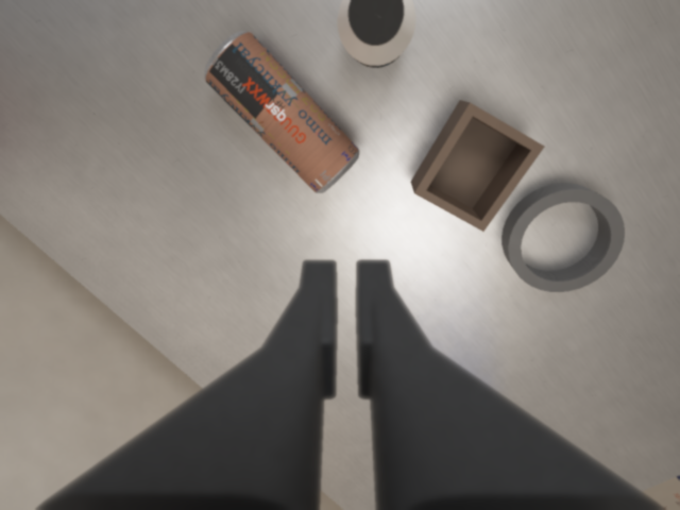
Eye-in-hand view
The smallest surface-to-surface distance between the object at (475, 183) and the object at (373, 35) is 6 cm.
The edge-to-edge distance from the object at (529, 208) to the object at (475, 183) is 3 cm.
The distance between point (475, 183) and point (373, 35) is 19 cm.
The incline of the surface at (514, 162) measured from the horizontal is 90 degrees.
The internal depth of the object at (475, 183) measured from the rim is 4 cm.
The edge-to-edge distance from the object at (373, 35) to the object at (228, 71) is 5 cm.
